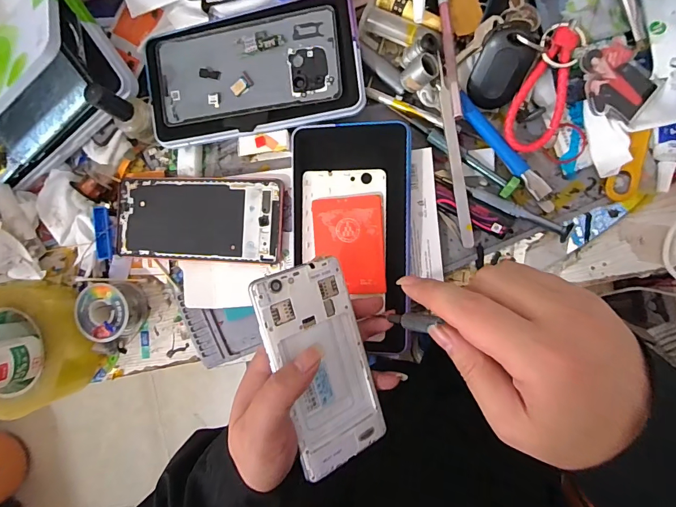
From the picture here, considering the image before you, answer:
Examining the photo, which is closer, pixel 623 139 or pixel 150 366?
pixel 623 139

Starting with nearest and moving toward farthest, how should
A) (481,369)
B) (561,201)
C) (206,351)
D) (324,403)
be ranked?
(481,369), (324,403), (561,201), (206,351)

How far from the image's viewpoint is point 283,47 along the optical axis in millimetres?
322

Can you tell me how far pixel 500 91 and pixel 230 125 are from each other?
0.729 ft

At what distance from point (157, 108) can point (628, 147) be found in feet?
1.269

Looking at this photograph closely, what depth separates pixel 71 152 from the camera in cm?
37.7

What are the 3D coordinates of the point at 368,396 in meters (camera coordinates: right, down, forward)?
(0.023, 0.107, 0.291)

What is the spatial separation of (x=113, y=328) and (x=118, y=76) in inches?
8.75

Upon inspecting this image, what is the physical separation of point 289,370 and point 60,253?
299mm

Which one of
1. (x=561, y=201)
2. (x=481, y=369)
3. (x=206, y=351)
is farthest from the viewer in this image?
(x=206, y=351)

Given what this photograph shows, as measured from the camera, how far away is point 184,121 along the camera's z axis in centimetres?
34.6

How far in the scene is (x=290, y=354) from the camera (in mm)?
260

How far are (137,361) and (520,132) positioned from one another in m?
0.412

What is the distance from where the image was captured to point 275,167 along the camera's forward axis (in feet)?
1.176

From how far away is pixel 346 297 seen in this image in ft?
0.936

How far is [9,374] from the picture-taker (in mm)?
324

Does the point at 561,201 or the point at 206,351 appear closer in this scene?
the point at 561,201

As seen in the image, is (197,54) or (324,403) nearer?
(324,403)

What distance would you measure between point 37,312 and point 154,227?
0.126m

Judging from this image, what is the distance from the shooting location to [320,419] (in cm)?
27.0

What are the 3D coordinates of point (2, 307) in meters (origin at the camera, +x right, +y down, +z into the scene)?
(-0.312, 0.050, 0.362)

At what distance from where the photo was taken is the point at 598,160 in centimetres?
30.5

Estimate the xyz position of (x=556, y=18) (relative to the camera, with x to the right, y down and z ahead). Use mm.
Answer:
(161, -174, 287)
